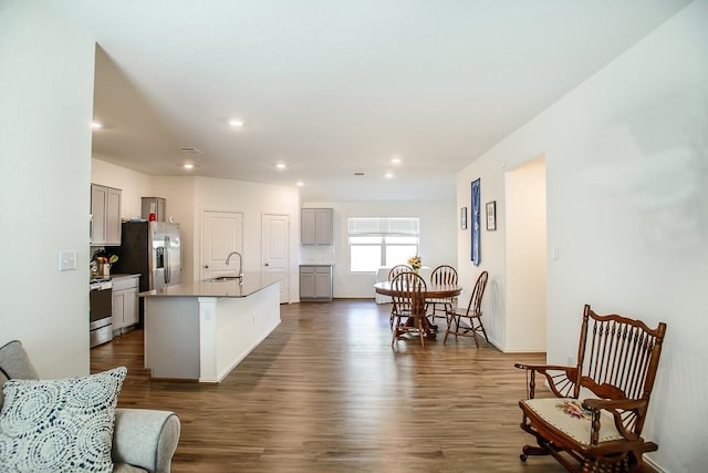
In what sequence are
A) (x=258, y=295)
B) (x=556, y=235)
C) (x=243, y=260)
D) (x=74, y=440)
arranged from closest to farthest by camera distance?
(x=74, y=440) → (x=556, y=235) → (x=258, y=295) → (x=243, y=260)

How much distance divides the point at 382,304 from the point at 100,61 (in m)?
6.72

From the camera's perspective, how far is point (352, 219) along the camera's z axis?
9164mm

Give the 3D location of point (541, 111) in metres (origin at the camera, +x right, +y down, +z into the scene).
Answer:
(1.75, -1.17, 3.43)

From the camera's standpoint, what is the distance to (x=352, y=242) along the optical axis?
9.16 metres

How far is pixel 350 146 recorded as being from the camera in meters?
4.67

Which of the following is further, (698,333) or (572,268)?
(572,268)

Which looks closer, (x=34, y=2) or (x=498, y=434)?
(x=34, y=2)

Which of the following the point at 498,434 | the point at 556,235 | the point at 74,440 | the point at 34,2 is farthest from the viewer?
the point at 556,235

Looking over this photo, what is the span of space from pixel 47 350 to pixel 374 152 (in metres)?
3.96

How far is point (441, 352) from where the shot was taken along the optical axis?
4.48 metres

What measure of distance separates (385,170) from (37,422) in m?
5.39

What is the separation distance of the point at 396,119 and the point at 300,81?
1170mm

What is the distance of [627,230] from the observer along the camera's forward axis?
7.70ft

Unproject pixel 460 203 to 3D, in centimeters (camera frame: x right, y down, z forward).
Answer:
(181, -56, 625)

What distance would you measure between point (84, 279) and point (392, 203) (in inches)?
298

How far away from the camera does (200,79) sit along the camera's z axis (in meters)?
2.75

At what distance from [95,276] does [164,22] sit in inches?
165

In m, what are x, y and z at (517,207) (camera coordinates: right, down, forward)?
(1.93, -0.34, 4.34)

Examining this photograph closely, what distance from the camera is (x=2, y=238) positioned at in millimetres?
1642

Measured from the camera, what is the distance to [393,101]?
10.4ft

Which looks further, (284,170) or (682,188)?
(284,170)

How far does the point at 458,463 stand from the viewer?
2221mm
